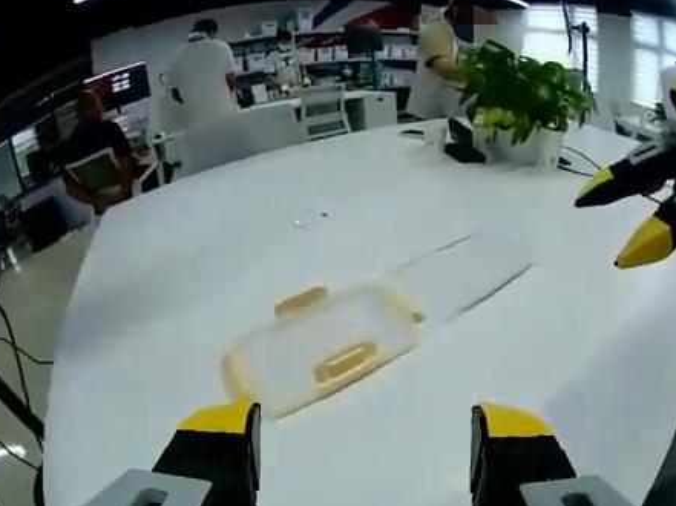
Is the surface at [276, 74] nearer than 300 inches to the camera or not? Yes
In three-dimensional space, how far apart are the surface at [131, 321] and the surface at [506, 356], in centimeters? 45.7 centimeters
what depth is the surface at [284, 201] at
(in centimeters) 64.4 centimeters
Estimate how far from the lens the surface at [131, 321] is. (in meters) 0.374 meters
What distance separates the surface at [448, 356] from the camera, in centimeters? 27.8 centimeters
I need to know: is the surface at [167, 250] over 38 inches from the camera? No
